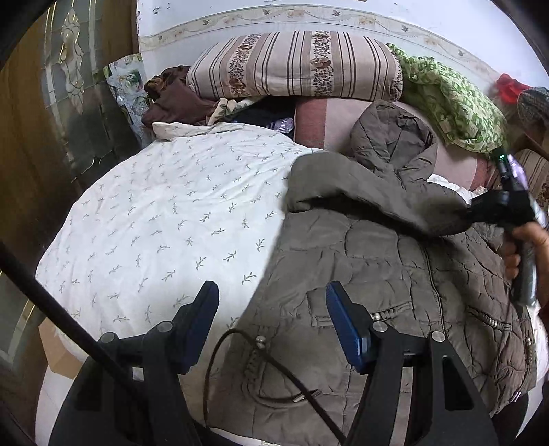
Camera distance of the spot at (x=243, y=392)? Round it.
15cm.

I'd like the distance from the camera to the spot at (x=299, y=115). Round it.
65cm.

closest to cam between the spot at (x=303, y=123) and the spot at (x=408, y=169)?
The spot at (x=408, y=169).

